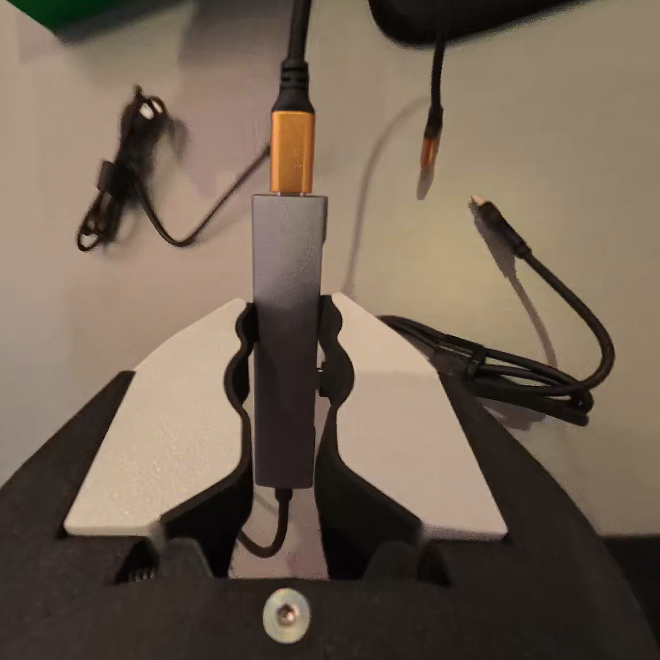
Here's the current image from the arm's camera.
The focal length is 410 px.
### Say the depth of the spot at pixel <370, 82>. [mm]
about 278 mm

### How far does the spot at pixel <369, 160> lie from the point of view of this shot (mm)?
about 276 mm

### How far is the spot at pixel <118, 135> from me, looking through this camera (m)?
about 0.320 m

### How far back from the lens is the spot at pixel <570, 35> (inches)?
about 10.0 in

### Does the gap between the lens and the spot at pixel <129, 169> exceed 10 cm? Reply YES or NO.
YES

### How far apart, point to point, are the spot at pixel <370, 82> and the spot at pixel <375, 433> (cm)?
about 27.2 cm

